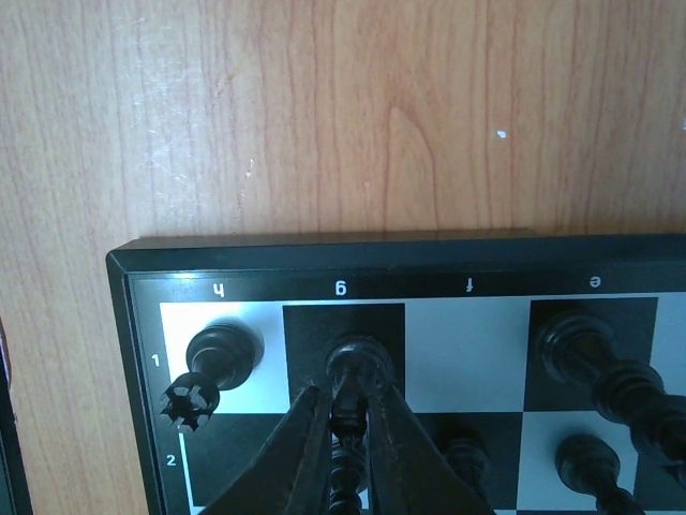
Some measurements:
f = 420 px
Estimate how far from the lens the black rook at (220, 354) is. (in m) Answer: 0.103
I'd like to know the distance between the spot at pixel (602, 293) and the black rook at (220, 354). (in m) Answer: 0.096
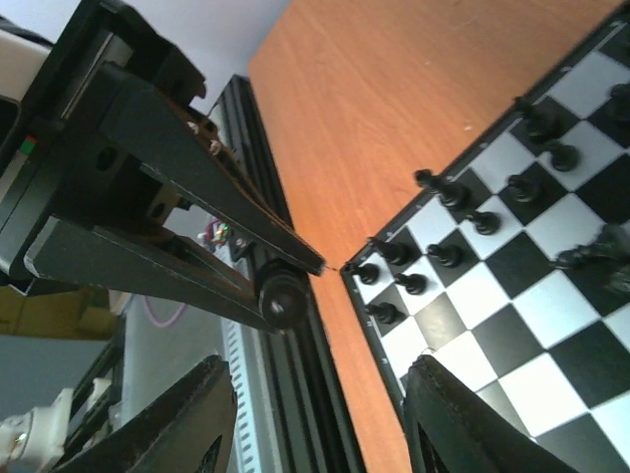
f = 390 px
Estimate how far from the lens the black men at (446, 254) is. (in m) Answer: 0.262
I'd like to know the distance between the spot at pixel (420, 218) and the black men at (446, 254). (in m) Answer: 0.044
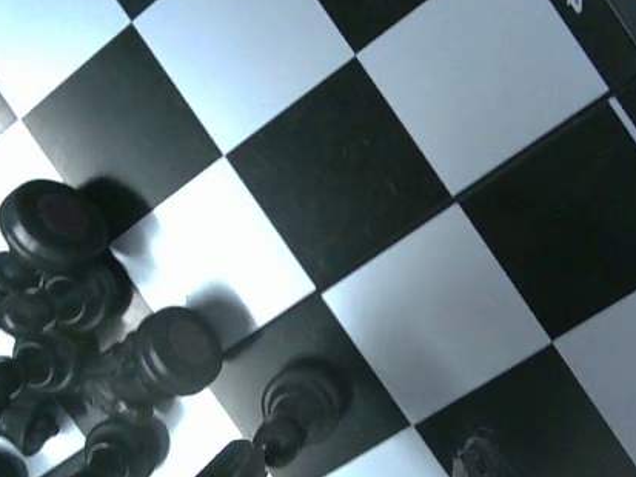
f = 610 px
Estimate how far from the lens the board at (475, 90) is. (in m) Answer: 0.108
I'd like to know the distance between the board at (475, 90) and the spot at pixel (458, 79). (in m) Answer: 0.004
